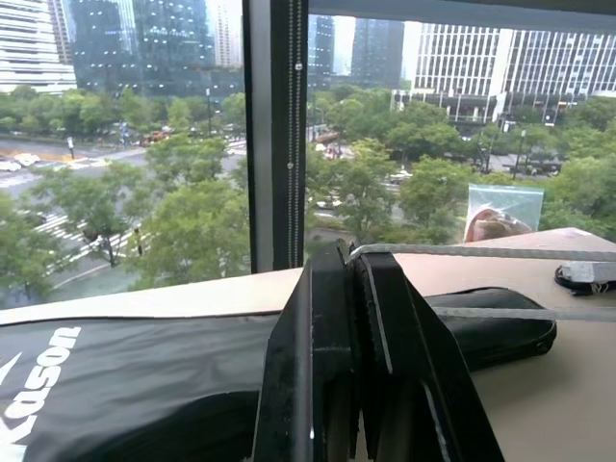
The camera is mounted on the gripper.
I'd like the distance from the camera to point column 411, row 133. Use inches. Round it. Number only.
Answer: 39
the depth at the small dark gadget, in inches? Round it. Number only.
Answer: 18
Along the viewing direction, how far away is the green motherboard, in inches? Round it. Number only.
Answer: no green motherboard visible
